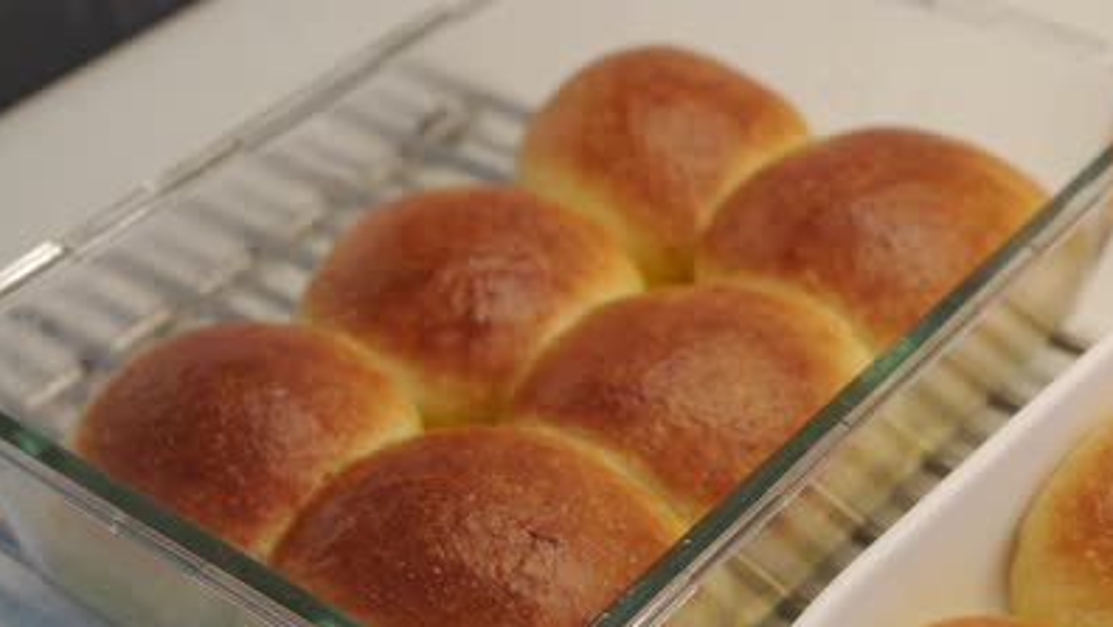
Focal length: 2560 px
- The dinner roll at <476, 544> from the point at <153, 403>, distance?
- 3.6 inches
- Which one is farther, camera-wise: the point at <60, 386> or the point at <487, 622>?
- the point at <60, 386>
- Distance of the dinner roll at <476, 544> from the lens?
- 19.8 inches
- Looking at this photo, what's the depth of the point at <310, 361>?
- 22.1 inches
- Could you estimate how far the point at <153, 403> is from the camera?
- 21.7 inches
